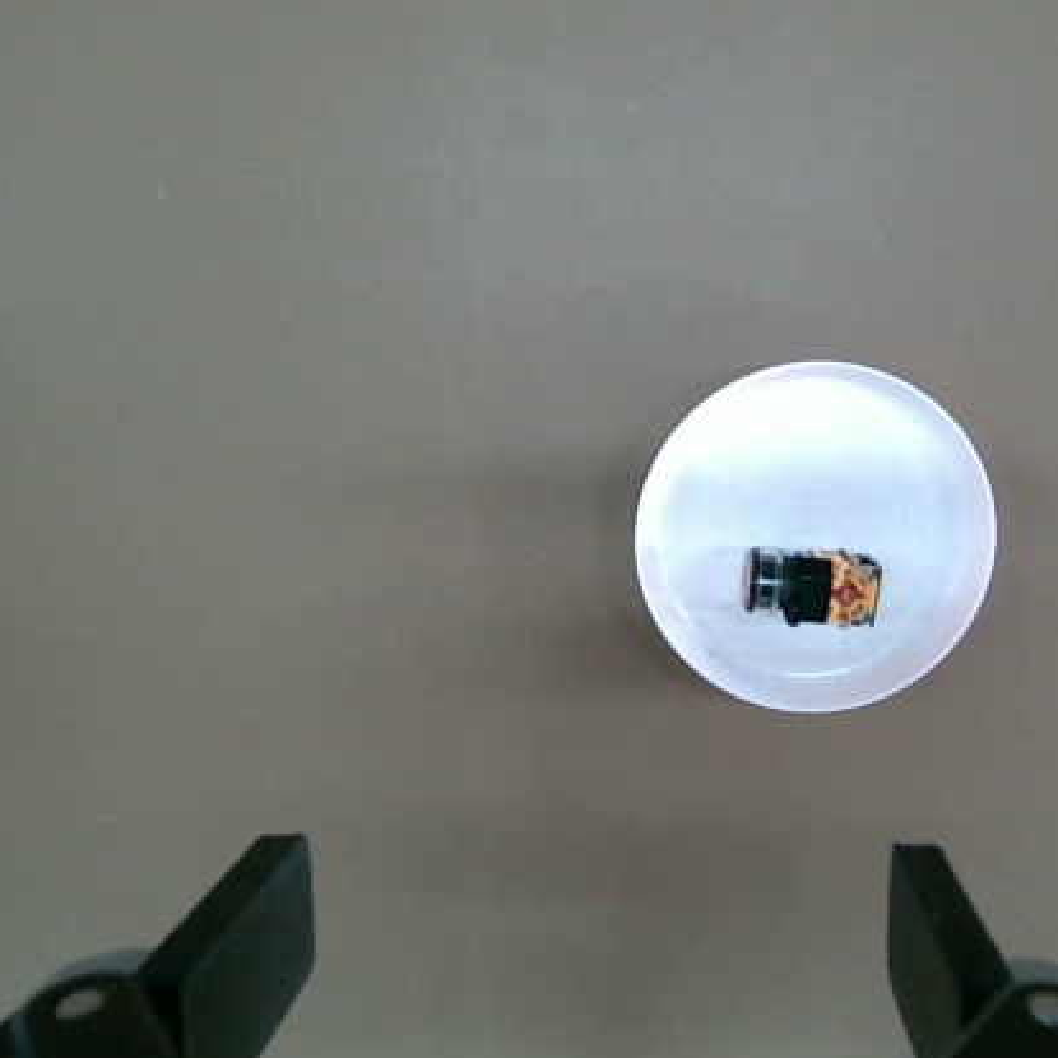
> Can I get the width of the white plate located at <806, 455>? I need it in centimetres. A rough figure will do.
19 cm.
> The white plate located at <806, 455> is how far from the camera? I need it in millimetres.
512 mm.
